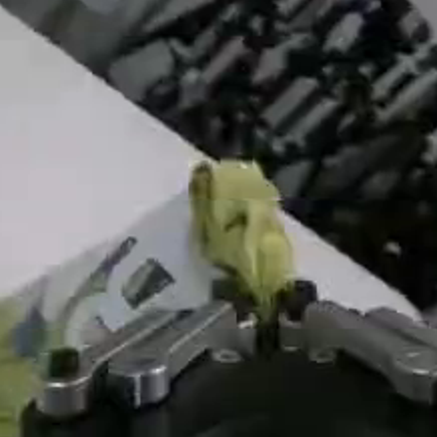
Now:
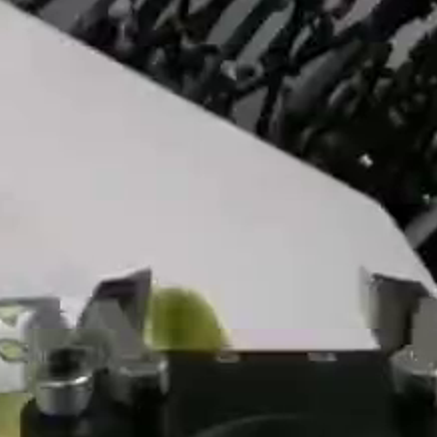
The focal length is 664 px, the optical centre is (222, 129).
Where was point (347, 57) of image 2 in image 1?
[386, 147]
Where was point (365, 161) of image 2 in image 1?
[393, 249]
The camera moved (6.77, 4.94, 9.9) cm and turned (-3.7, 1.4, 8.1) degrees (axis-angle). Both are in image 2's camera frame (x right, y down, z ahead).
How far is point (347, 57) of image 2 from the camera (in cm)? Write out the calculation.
In image 1: (386, 147)
Lens distortion: small
Without the rotation = (386, 147) rotated by (3.7, -1.4, -8.1) degrees = (367, 82)
Shift in y = 82 - 57 = 25 px
Pixels from centre = 82 - 129 = -47 px
Depth = (focal length * move down - pixels from centre * move ahead) / shift = (664 * 4.94 - (-47) * 9.9) / 25 = (3280.16 - (-465.3)) / 25 = 3745.46 / 25 = 149.8 cm
